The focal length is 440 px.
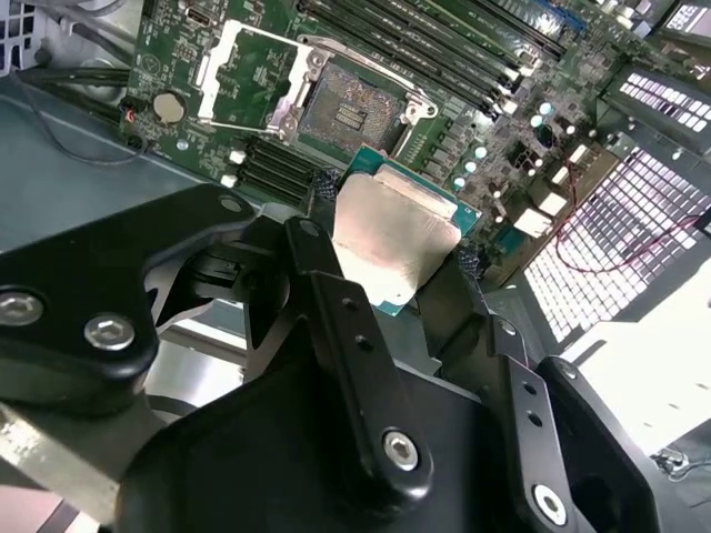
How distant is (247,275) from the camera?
0.11 metres

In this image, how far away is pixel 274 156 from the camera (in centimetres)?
31.8

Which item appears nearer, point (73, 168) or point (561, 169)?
point (73, 168)

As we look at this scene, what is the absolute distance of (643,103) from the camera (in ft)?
0.83

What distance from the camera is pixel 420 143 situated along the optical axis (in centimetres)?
31.2

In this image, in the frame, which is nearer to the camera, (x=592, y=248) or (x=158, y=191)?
(x=592, y=248)

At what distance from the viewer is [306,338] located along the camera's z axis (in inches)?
3.34

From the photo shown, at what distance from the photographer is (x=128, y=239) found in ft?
0.26

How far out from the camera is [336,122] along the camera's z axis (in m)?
0.30

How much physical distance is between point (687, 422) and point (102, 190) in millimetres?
621

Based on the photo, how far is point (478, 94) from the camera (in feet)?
0.95

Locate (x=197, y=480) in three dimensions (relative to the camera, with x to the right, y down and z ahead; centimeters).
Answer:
(-1.9, 2.6, 5.3)

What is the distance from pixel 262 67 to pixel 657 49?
221mm

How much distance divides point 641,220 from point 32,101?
1.260 ft

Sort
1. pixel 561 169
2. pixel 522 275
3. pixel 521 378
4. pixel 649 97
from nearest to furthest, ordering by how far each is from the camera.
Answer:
1. pixel 521 378
2. pixel 649 97
3. pixel 561 169
4. pixel 522 275

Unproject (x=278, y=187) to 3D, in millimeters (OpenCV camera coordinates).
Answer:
(-57, -58, 333)

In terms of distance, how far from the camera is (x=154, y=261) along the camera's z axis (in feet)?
0.26

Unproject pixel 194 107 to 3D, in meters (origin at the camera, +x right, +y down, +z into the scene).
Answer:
(-0.109, -0.108, 0.301)

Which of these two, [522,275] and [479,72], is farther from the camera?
[522,275]

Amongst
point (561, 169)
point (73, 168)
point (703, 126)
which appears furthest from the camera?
point (561, 169)

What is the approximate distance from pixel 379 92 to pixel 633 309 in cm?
19.7

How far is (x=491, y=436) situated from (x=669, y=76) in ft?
0.78

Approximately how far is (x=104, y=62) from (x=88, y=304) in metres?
0.31
